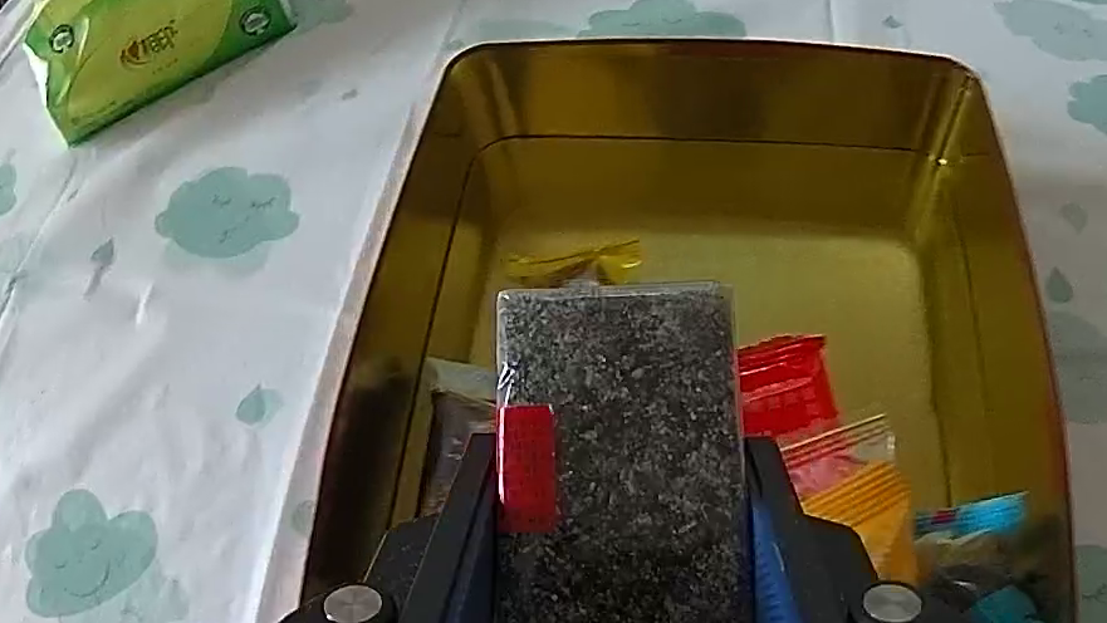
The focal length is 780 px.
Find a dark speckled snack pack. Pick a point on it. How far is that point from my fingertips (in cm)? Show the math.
Where the fingertips would meet: at (623, 463), depth ≈ 13.1 cm
Dark speckled snack pack: at (618, 578), depth ≈ 9.3 cm
Ahead = object depth - fingertip depth = 9.3 - 13.1 = -3.8 cm
Right of the fingertips ≈ -0.1 cm
Down from the fingertips ≈ 0.6 cm
Total distance = √(ahead² + right² + down²) = √((-3.8)² + (-0.1)² + 0.6²) = 3.8 cm
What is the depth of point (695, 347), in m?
0.109
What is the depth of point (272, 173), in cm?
29.1
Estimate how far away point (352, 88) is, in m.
0.313
